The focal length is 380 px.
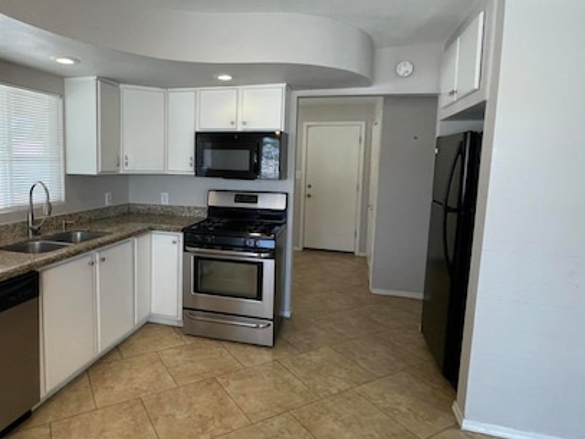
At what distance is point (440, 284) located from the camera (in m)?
2.92

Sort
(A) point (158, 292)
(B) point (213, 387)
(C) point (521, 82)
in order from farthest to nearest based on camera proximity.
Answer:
1. (A) point (158, 292)
2. (B) point (213, 387)
3. (C) point (521, 82)

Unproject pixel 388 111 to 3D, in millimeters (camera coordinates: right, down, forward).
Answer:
(1001, -1194, 4284)

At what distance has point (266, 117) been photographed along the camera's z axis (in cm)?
311

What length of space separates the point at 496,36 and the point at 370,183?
364 cm

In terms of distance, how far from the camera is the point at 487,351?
7.53 ft

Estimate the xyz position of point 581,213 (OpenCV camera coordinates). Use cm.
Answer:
(137, -4, 211)

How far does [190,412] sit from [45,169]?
208cm

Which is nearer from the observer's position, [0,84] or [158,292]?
[0,84]

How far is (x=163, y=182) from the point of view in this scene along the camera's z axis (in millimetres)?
3621

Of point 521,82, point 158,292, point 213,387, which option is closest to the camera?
point 521,82

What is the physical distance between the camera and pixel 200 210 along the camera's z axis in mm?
3589

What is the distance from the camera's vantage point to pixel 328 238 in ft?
20.7

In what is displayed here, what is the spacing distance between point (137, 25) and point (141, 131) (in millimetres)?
1179

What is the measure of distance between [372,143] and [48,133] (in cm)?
433

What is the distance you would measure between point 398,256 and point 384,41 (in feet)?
7.69

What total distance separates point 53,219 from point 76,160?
0.52 meters

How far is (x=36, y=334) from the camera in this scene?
6.30 ft

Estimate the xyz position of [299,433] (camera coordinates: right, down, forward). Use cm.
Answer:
(1, 116, 216)

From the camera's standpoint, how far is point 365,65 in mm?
2923

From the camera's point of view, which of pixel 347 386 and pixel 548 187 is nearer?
pixel 548 187

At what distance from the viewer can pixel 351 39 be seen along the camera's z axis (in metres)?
2.72

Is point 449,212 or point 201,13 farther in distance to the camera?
point 449,212
